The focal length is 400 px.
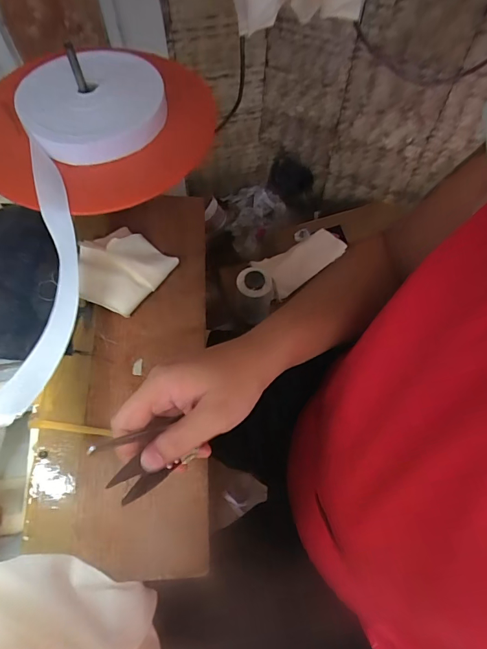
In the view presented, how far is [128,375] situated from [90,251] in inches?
5.45

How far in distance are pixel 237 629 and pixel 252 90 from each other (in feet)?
3.347

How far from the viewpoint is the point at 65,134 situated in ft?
1.198

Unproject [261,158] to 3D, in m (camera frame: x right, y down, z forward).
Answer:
(0.050, -0.448, 1.091)

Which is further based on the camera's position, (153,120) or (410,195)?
(410,195)

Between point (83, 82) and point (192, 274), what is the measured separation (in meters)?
0.209

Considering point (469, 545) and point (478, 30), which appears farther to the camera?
point (478, 30)

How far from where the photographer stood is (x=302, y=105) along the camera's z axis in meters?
0.938

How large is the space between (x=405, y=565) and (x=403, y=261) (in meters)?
0.247

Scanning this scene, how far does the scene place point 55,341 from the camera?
34.8cm

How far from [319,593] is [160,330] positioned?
0.342 metres

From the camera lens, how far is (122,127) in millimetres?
375

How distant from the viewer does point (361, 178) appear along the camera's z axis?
1.032 m

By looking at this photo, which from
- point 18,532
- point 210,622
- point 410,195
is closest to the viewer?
point 18,532

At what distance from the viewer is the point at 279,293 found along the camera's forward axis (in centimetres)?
74.8

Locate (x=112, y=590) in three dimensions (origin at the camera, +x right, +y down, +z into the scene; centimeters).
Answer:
(-10.5, 21.2, 32.3)

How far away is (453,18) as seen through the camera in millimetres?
696

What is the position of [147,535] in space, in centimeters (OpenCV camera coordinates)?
(-8.1, 17.8, 34.1)

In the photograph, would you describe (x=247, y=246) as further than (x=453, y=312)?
Yes

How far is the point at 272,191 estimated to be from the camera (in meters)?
1.198

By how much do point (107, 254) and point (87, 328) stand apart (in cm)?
8.2

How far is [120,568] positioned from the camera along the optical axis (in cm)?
32.5

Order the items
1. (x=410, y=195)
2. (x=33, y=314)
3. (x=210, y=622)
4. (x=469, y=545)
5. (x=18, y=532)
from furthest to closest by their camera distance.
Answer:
(x=410, y=195), (x=210, y=622), (x=33, y=314), (x=18, y=532), (x=469, y=545)
